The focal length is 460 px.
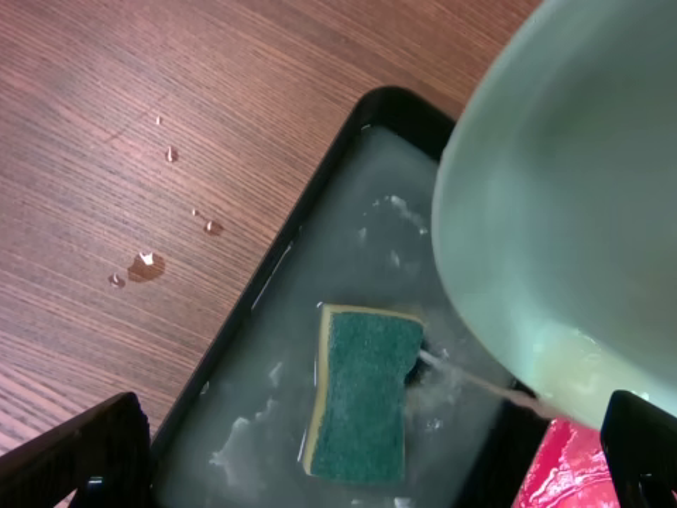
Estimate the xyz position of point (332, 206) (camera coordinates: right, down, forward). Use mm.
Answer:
(-3, -29, 280)

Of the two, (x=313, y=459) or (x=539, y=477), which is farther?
(x=539, y=477)

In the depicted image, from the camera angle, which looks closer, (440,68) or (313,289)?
(313,289)

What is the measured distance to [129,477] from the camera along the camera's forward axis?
0.093 meters

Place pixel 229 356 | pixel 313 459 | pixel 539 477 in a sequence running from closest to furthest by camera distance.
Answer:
pixel 313 459, pixel 229 356, pixel 539 477

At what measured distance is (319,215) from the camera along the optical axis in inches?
10.95

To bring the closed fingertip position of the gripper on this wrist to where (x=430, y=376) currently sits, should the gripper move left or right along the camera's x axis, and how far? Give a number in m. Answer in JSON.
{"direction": "right", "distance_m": 0.051}

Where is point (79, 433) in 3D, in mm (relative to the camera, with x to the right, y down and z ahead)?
(-43, 30, 79)

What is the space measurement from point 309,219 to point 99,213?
0.378 feet

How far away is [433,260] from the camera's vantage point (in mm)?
287

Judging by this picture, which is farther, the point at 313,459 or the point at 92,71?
the point at 92,71

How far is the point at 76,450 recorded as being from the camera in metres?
0.078

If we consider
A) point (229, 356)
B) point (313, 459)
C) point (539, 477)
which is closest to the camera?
point (313, 459)

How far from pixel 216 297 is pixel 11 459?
0.655 ft

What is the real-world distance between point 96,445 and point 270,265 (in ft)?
0.620

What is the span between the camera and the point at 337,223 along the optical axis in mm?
279

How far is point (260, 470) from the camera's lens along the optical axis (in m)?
0.263

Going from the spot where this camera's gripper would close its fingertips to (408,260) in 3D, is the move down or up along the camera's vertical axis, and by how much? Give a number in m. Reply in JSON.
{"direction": "up", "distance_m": 0.030}

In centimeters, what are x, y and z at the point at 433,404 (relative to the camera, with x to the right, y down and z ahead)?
(6.0, 9.4, 28.2)

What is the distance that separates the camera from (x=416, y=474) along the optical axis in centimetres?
27.7

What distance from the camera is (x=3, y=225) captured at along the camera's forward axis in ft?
0.836

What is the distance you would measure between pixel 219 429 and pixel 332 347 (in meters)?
0.081

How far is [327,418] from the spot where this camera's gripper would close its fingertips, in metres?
0.160

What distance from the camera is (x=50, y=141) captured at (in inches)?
10.28

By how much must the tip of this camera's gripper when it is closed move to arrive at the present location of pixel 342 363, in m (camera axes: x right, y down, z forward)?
(-0.005, 0.025, 0.152)

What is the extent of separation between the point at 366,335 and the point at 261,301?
65 millimetres

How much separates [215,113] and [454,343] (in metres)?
0.202
